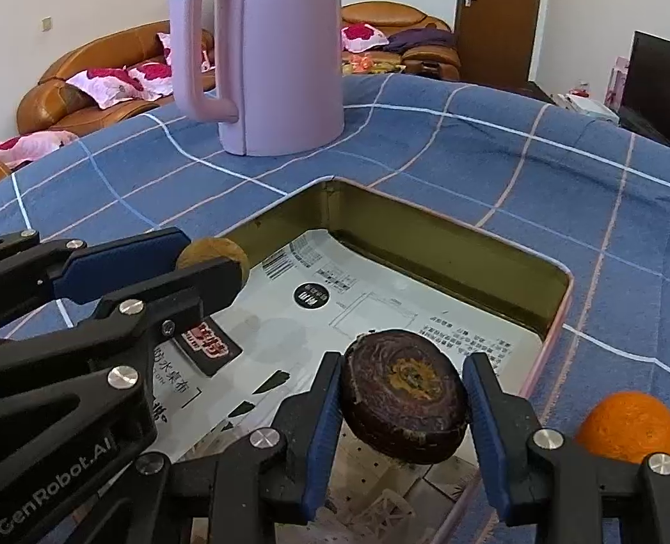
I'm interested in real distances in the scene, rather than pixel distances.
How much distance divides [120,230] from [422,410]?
26.7cm

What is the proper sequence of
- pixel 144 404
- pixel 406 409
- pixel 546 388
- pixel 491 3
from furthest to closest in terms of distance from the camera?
pixel 491 3
pixel 546 388
pixel 406 409
pixel 144 404

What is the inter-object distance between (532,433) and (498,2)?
4.348 metres

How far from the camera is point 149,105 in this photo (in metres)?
1.801

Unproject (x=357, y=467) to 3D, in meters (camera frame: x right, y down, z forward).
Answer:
(0.006, 0.075, 0.138)

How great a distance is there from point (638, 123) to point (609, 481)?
1.971 m

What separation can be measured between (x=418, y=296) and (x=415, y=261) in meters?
0.020

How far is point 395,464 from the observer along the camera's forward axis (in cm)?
13.8

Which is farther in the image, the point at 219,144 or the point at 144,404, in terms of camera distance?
the point at 219,144

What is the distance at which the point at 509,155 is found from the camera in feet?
0.991

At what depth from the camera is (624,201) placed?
0.794 feet

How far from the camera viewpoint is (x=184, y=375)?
0.562 feet

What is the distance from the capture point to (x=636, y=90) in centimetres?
130.9

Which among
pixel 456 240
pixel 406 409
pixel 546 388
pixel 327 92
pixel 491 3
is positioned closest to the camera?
pixel 406 409

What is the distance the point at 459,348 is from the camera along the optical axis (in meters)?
0.178

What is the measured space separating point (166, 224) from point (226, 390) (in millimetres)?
151

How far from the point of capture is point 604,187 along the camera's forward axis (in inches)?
9.98

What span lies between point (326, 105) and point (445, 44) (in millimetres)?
3257

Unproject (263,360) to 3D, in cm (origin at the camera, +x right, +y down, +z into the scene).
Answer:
(-3.4, 4.1, 18.0)

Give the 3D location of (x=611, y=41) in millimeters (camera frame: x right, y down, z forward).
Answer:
(1699, -1501, 1726)

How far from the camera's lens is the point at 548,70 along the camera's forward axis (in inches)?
117.27

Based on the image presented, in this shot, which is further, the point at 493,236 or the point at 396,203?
the point at 396,203
